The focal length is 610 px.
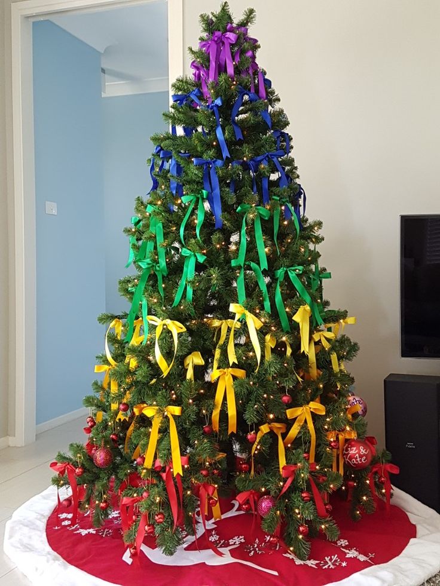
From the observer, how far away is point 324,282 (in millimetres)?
2943

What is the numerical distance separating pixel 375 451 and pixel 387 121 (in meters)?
1.51

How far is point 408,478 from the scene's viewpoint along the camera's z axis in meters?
2.37

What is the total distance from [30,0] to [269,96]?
6.26 feet

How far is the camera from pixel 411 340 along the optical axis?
2.48 meters

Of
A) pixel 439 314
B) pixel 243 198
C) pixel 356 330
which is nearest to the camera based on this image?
pixel 243 198

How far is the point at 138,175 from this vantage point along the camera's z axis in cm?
578

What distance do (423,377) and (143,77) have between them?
14.3 feet

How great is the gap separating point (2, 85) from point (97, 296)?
5.21ft

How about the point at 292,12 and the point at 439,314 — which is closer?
the point at 439,314

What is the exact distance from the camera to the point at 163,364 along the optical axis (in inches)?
73.6

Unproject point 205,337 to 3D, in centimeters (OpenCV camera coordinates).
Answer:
(-5, 14, 198)

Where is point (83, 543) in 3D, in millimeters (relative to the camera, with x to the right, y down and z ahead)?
(-440, 813, 1970)

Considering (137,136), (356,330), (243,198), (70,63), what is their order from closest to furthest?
1. (243,198)
2. (356,330)
3. (70,63)
4. (137,136)

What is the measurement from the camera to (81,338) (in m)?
4.16

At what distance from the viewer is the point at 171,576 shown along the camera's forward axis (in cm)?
176

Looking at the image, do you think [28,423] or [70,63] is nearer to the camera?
[28,423]

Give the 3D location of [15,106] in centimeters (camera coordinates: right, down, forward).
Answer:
(-112, -102, 334)

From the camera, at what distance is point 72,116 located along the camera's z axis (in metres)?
4.03

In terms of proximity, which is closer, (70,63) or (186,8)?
(186,8)

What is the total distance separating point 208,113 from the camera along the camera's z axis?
6.52ft

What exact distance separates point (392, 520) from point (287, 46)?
7.10 feet

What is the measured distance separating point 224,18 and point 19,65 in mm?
1697
